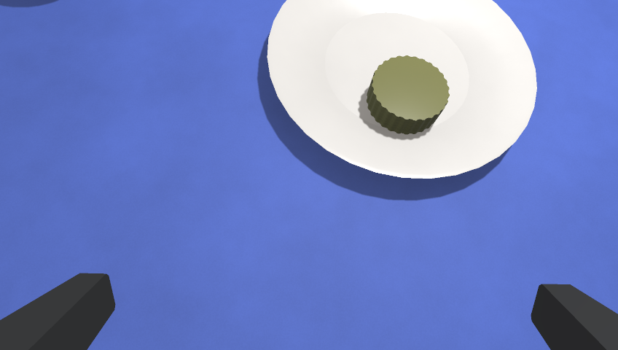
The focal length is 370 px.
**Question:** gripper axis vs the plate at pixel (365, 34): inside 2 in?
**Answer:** No.

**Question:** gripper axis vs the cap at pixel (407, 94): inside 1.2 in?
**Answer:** No.

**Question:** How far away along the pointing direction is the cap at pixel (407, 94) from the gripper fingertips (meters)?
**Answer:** Still 0.153 m.

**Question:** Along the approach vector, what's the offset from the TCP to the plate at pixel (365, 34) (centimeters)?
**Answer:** The plate at pixel (365, 34) is 21.1 cm ahead.

